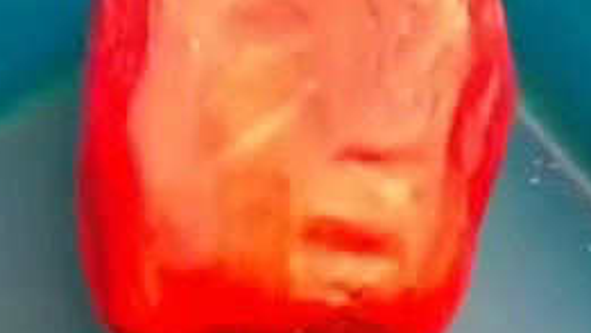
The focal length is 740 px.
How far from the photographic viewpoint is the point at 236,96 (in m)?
0.106

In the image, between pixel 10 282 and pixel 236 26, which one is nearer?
pixel 236 26

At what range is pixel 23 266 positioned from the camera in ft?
0.476

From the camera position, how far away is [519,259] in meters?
0.187

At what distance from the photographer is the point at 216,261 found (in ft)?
0.330

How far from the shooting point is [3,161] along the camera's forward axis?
15.4cm

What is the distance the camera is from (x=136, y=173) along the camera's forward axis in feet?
0.341

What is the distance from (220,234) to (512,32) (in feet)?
0.419

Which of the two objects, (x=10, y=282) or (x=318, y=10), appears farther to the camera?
(x=10, y=282)

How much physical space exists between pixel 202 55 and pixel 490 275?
0.105 metres

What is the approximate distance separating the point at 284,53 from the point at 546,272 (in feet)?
0.359

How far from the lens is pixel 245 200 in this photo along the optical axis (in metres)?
0.102

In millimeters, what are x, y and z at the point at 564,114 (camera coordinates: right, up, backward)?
(69, 13, -201)

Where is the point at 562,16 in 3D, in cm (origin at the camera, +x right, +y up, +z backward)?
(6.4, 3.6, -19.3)

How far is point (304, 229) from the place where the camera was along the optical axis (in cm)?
10.2

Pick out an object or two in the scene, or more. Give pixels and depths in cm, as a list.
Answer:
- red apple (290, 112): 10.6 cm

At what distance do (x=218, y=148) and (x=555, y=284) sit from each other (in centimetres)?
11.6
